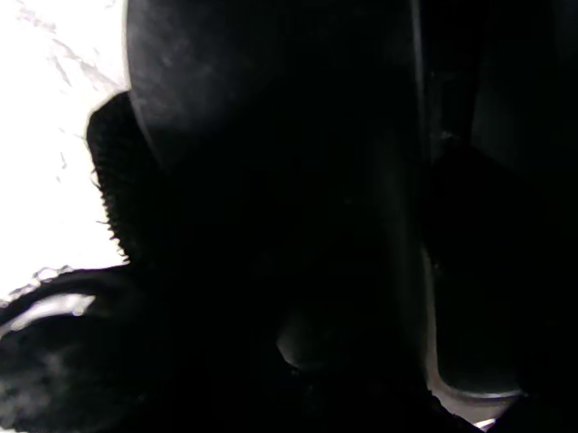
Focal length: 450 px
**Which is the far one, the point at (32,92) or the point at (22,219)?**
The point at (22,219).

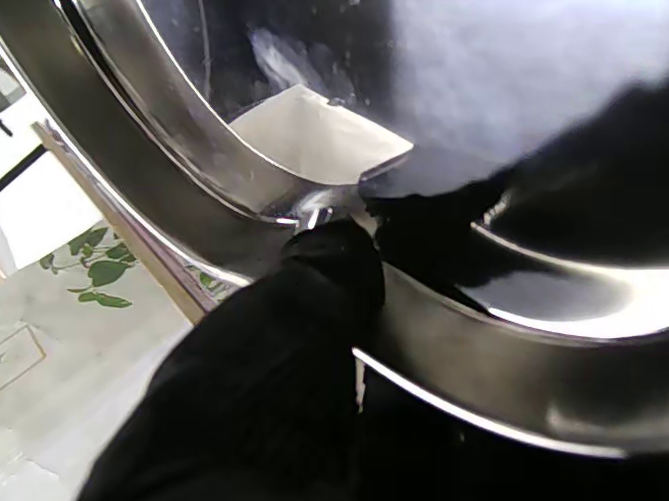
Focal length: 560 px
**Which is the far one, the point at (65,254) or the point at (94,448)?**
The point at (65,254).

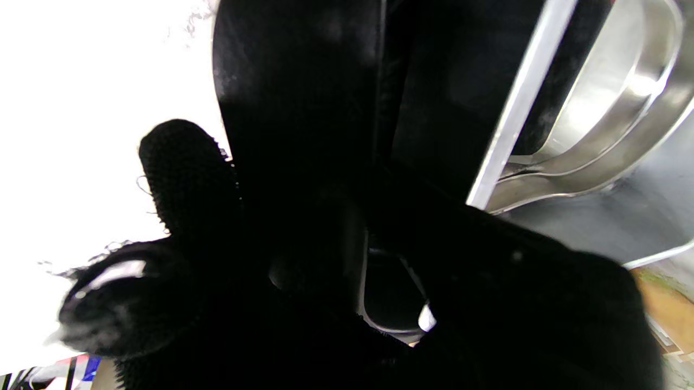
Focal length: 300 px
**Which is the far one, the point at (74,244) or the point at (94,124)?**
The point at (74,244).

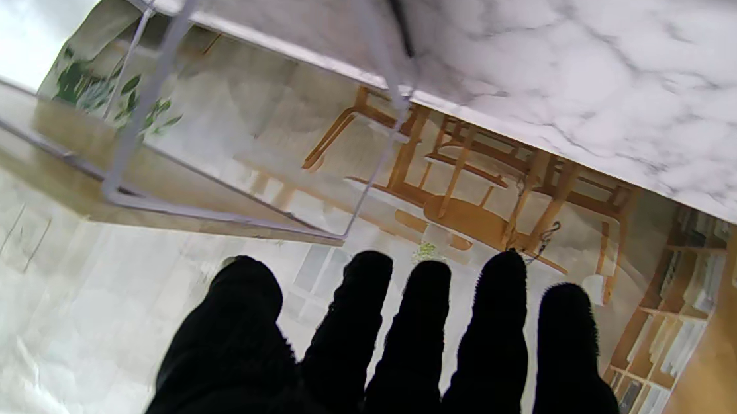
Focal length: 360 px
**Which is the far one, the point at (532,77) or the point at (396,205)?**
The point at (396,205).

